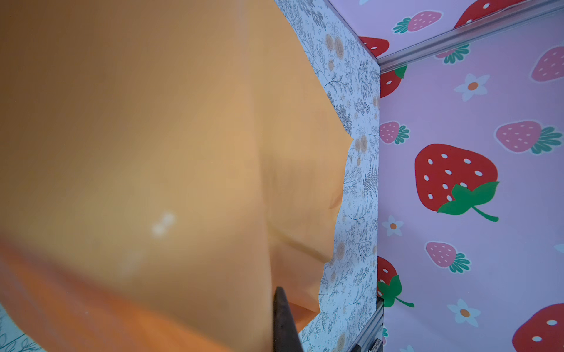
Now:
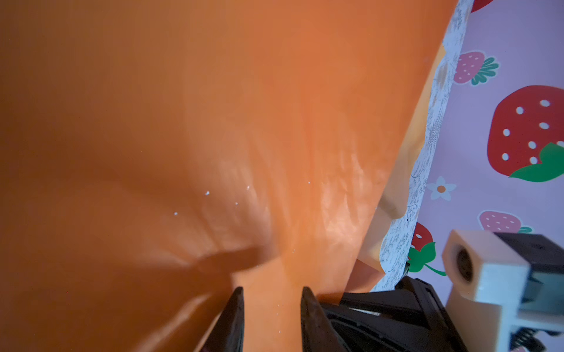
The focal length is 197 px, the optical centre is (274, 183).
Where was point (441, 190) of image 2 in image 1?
[393, 227]
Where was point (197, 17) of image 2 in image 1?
[161, 180]
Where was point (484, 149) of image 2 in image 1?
[415, 191]
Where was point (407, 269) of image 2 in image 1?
[382, 304]
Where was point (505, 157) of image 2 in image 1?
[430, 197]
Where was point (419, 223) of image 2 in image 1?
[380, 258]
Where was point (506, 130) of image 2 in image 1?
[425, 176]
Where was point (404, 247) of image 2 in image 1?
[367, 281]
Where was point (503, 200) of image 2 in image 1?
[438, 232]
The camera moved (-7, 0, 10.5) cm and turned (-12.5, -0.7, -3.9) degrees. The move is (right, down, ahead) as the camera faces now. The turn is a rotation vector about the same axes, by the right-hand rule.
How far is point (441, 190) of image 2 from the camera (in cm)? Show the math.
Same point in image 1: (393, 227)
Lens distortion: small
Corrected for the turn = (393, 227) rotated by (12.5, 0.7, 3.9) degrees = (391, 191)
Disparity in x = 391 - 441 = -50 px
Pixels from centre = 391 - 274 = 117 px
Depth = (focal length × move right - pixels from centre × move ahead) / disparity = (197 × (-7) - 117 × 10.5) / (-50) = (-1379 - 1228.5) / (-50) = -2607.5 / (-50) = 52.1 cm
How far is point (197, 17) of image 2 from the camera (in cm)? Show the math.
Same point in image 1: (161, 180)
Lens distortion: small, but non-square pixels can throw off triangulation
Estimated depth ≈ 5.8 cm
